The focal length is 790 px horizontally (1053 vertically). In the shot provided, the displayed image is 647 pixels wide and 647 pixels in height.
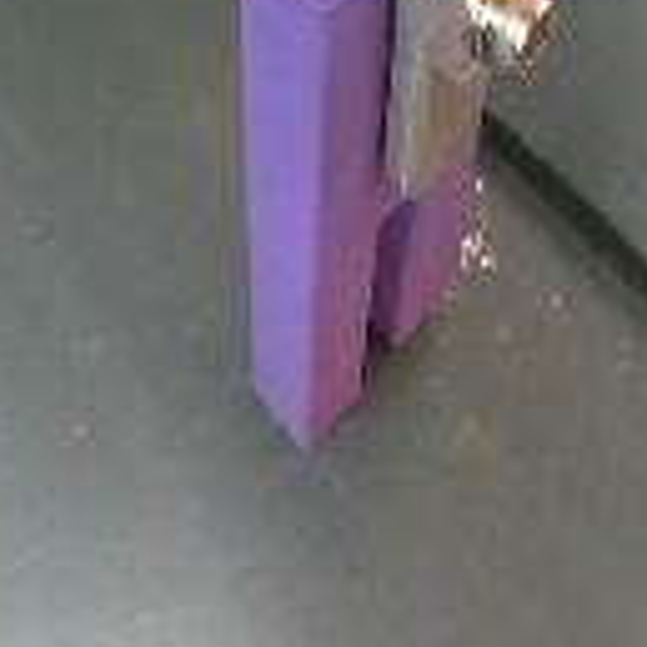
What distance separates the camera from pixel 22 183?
21.8cm

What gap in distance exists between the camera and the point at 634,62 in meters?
0.206

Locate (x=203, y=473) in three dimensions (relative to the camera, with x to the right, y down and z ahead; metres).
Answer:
(-0.028, 0.026, 0.186)

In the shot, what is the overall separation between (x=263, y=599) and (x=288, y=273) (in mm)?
54

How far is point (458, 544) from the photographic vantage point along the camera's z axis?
0.182 meters

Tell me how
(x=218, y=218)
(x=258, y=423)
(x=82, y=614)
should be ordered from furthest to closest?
(x=218, y=218) > (x=258, y=423) > (x=82, y=614)

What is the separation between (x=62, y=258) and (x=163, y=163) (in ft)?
0.117

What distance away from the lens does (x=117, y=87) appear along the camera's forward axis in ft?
0.774

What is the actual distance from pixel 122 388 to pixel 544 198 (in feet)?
0.406

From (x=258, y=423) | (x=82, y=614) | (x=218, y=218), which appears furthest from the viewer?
(x=218, y=218)

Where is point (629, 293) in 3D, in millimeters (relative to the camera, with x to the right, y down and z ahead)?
(83, -6, 214)

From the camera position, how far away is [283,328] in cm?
18.0

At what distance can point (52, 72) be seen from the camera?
0.237 metres

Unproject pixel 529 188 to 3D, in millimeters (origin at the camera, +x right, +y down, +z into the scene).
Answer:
(60, -30, 228)

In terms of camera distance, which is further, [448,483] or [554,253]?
[554,253]

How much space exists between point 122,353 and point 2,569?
0.047 meters

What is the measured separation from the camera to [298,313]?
0.171 m

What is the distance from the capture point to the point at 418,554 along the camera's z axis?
180 mm

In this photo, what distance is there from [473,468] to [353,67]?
88 mm

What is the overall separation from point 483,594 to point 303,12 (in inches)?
4.16

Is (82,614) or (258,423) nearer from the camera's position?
(82,614)

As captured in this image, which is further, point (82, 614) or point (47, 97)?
point (47, 97)

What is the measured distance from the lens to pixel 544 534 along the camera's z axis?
18.4cm
